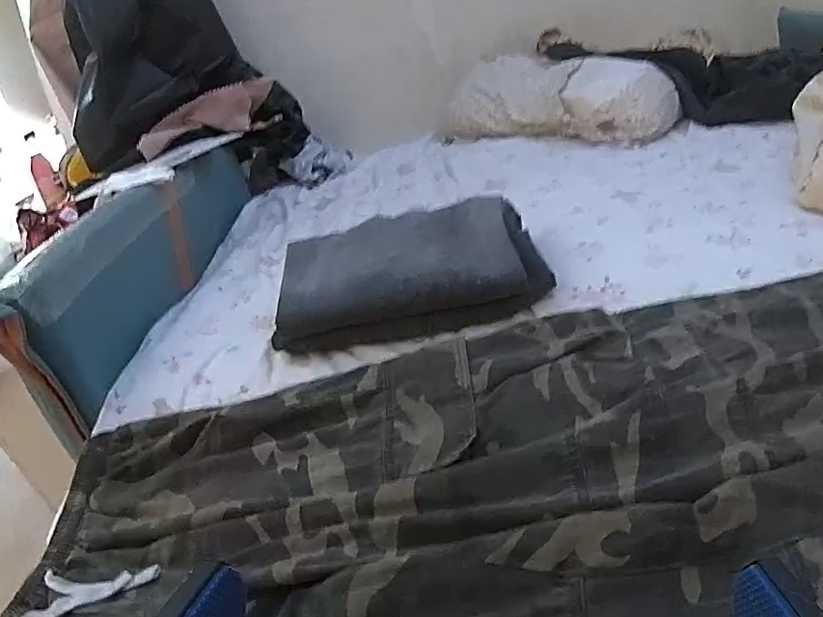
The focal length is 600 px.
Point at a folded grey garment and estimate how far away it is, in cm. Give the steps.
Location: (407, 275)
Opposite edges: (278, 301), (536, 249)
Size in the image = √((536 - 278)² + (301 - 249)²) = 263 px
True size ≈ 27.6 cm
Distance from the camera = focal length · true size / size in the image = 600 · 27.6 / 263 = 63.0 cm
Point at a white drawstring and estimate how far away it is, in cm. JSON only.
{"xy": [89, 588], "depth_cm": 37.2}
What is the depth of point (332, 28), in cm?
138.5
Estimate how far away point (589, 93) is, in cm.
109.5
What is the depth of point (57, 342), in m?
0.514
